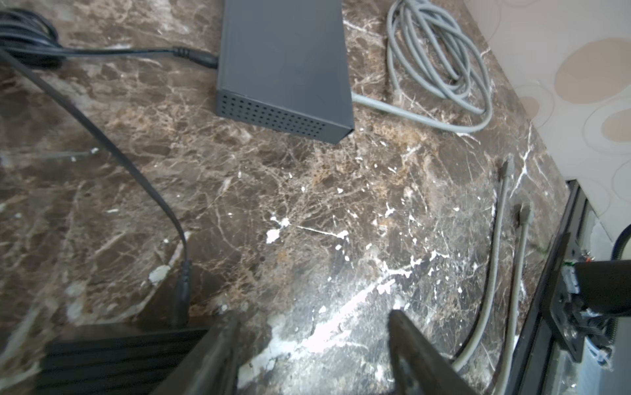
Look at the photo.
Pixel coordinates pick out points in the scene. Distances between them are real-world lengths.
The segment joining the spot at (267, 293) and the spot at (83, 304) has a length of 84 mm.
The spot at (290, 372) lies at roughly 130 mm from the camera.
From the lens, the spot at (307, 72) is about 166 mm away.
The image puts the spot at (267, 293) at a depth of 136 mm.
